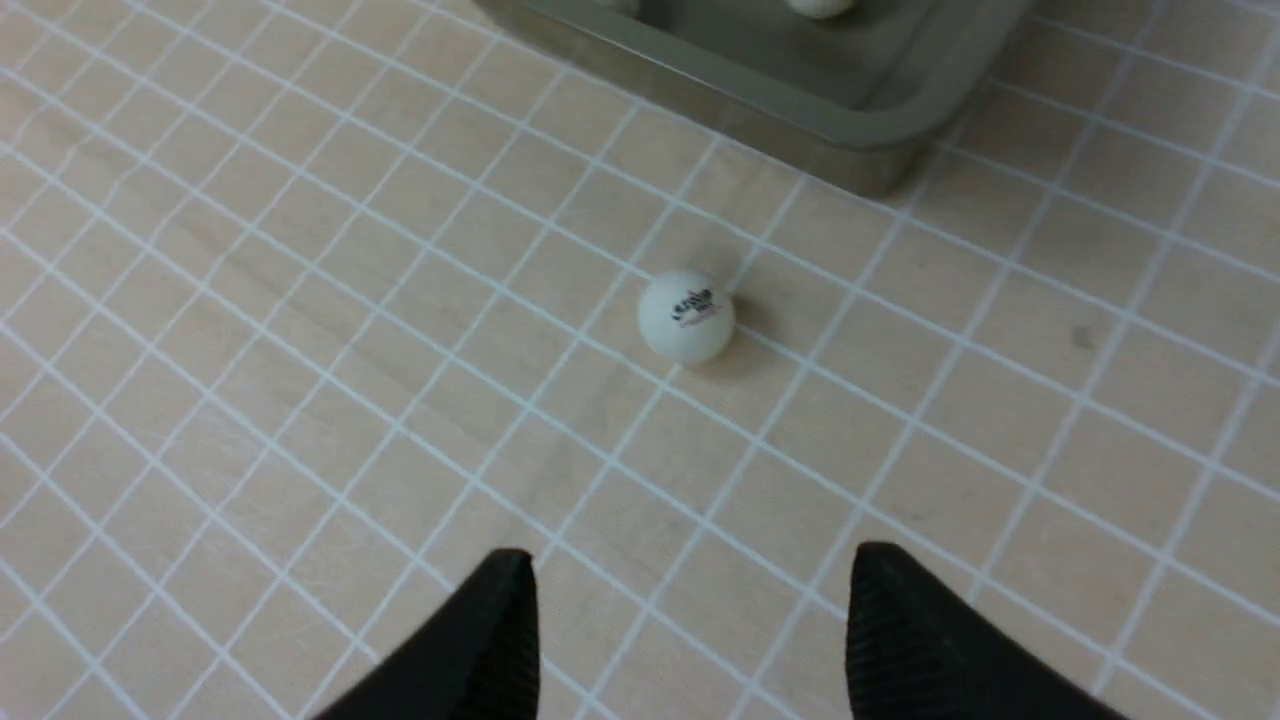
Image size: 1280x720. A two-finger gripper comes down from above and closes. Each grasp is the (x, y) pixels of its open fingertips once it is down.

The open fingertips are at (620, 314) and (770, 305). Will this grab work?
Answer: Yes

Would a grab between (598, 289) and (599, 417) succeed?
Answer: No

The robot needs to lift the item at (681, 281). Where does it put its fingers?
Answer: [[629, 361], [759, 304]]

